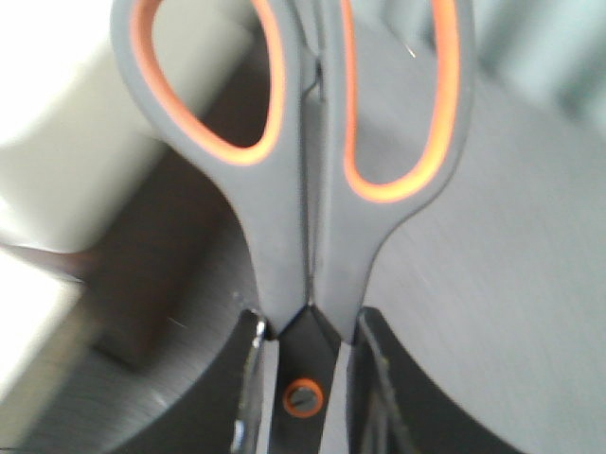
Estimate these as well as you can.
Q1. So how far away from us is point (301,31) in this picture? Tell me briefly.
A1. The camera is separated from point (301,31) by 9.6 centimeters.

Q2. For this image, determine the depth of point (181,134). Tell me briefly.
A2. Point (181,134) is at a depth of 9.9 centimeters.

Q3. How far does point (275,347) lie from the point of view of this shot? Tell me briefly.
A3. From where the picture was taken, point (275,347) is about 14.5 centimeters away.

Q4. Distance from point (381,440) to point (301,31)? Tell me briefly.
A4. The vector from point (301,31) to point (381,440) has a length of 7.9 centimeters.

Q5. Give the depth of point (106,371) relative to the camera. Tell me briefly.
A5. The camera is separated from point (106,371) by 37.7 centimeters.

